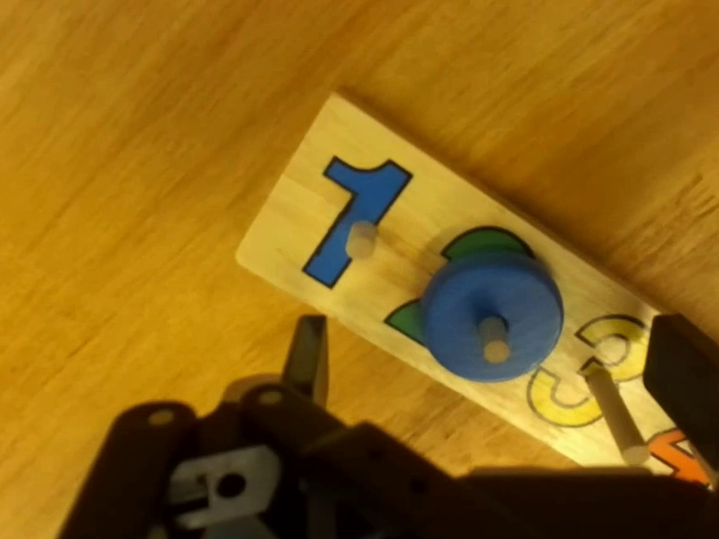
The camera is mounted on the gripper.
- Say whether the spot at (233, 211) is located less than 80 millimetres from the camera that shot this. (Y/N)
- N
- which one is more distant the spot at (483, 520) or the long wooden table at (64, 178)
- It's the long wooden table at (64, 178).
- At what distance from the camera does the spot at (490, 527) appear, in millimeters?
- 72 millimetres.
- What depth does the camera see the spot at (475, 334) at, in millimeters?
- The camera is 160 millimetres from the spot at (475, 334).
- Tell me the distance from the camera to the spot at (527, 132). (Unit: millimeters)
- Depth: 153 millimetres.
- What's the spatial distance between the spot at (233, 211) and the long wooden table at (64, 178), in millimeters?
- Roughly 47 millimetres in a straight line.
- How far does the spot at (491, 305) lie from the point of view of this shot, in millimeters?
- 156 millimetres or so.
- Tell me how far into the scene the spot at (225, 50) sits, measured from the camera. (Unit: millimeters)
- 151 millimetres or so.
